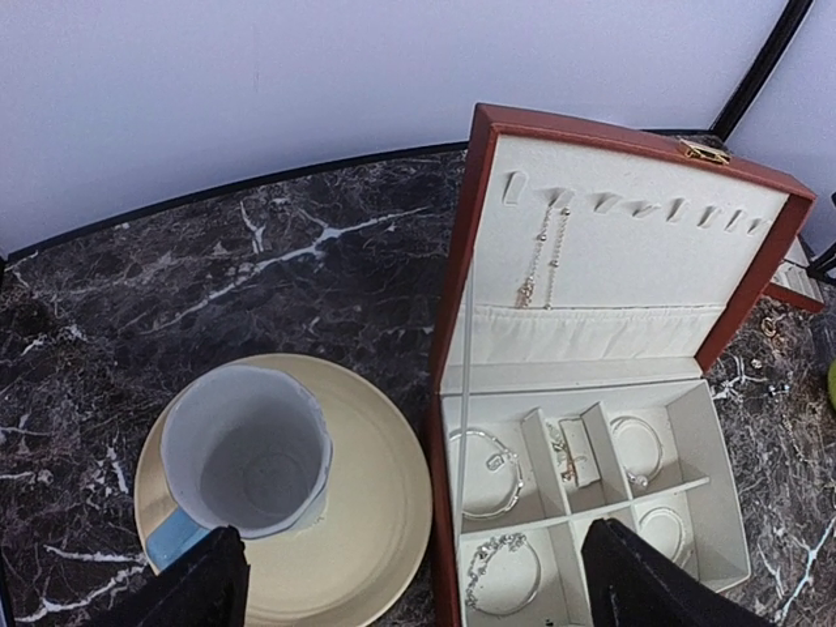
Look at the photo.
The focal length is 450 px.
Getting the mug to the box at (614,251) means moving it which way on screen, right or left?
Right.
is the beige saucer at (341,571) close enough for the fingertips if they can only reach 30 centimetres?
Yep.
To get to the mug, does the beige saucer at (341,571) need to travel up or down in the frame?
Up.
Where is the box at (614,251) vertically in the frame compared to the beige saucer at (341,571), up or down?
Up.
